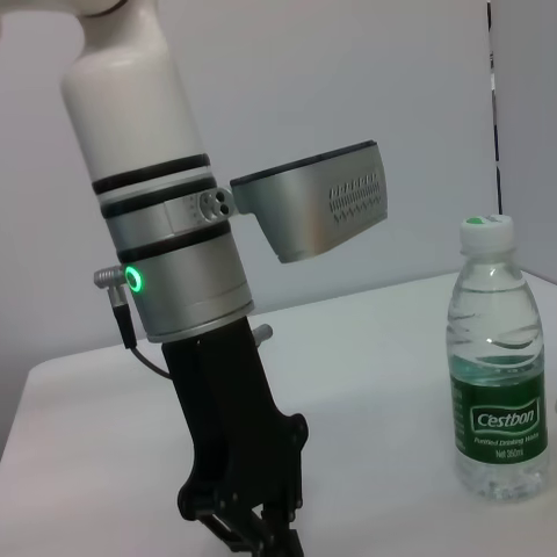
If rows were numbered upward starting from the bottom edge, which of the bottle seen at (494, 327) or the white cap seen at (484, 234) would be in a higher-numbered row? the white cap
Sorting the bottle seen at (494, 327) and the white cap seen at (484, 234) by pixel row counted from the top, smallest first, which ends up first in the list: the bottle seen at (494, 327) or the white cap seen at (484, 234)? the white cap
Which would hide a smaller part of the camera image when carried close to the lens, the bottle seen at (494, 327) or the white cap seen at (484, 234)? the white cap
